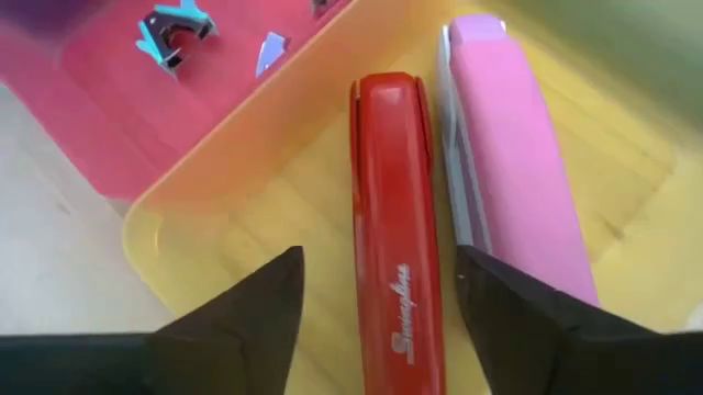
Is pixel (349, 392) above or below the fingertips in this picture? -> Below.
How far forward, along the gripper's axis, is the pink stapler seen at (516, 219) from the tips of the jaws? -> Approximately 2.6 cm.
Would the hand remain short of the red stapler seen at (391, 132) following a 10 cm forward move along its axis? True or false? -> False.
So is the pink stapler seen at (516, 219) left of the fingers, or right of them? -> Right.
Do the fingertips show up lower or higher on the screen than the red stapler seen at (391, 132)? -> Lower.
